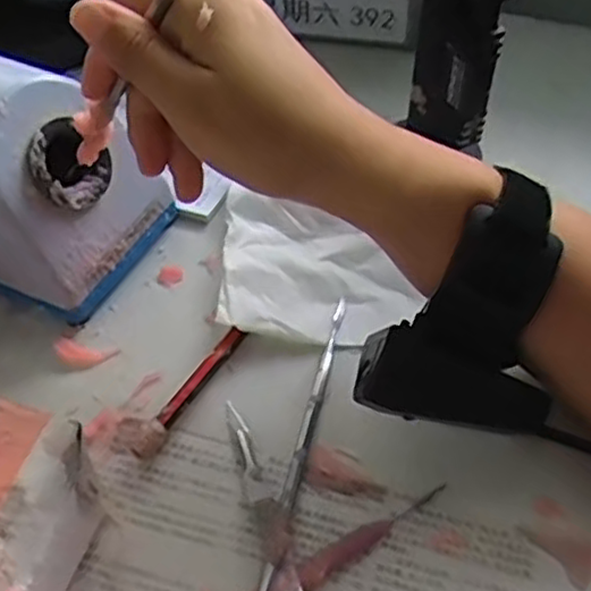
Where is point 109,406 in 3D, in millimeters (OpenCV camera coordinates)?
(-80, 47, 333)

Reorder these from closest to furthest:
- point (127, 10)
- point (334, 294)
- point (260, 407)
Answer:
point (127, 10) < point (260, 407) < point (334, 294)

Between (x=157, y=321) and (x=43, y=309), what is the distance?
0.172 feet

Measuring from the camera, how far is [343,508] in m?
0.301

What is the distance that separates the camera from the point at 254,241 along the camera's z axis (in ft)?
1.257

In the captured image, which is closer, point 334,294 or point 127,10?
point 127,10

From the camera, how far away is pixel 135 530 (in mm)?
299

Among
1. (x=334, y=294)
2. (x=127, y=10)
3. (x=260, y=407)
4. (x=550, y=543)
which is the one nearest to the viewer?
(x=127, y=10)

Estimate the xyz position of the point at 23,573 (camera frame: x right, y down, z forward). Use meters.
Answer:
(-0.082, 0.083, 0.238)

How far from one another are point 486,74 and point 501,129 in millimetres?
135

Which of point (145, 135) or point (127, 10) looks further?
point (145, 135)

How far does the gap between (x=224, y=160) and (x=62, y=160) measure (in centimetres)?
11.1

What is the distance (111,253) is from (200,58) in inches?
5.25

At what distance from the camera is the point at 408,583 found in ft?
0.928

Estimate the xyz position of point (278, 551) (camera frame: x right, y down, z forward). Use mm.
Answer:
(-6, 90, 272)

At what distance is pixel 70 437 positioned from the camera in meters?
0.260

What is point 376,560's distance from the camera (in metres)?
0.288

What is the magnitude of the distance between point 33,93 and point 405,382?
0.202m

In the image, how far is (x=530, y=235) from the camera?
269 millimetres

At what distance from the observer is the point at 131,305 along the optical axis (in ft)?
1.216

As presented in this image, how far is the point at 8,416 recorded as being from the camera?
260 mm

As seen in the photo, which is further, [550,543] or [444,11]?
[444,11]

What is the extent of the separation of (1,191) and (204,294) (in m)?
0.104
